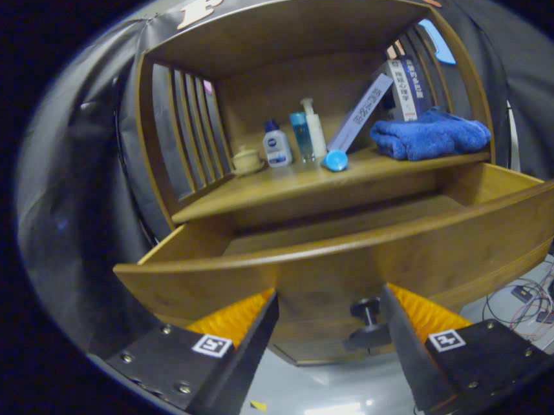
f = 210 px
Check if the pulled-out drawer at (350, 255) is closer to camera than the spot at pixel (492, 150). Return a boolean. true
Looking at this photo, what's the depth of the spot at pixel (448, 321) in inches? 2.5
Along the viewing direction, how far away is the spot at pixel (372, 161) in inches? 12.7
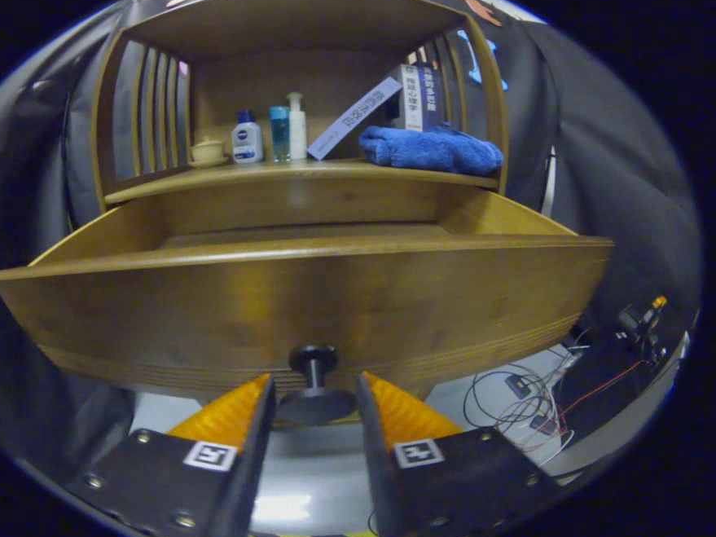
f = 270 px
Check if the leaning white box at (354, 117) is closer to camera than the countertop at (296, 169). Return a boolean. false
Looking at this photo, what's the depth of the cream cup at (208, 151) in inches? 17.7
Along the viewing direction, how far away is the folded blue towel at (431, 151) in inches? 11.4
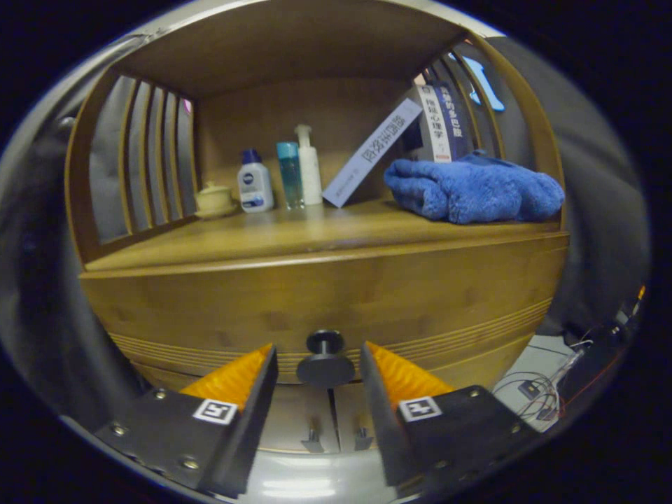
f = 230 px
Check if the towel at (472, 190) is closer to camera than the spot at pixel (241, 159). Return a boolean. true
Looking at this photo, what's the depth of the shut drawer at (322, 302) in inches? 5.8
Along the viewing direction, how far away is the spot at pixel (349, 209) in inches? 12.5
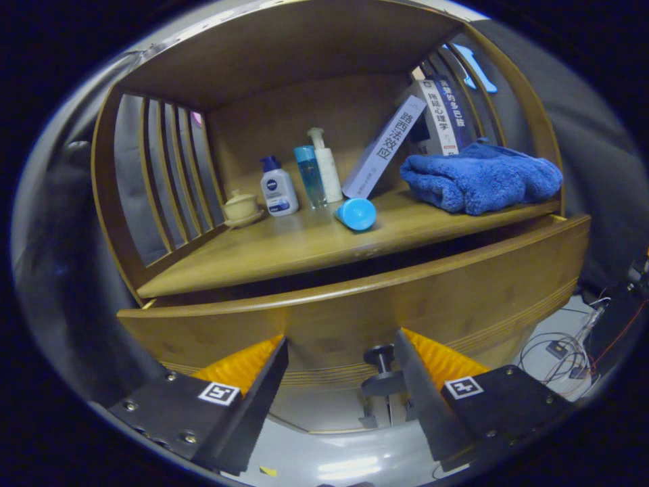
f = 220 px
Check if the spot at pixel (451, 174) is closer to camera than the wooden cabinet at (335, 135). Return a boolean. true
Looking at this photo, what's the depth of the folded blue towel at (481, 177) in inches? 6.3
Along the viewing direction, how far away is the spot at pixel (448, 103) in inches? 10.8
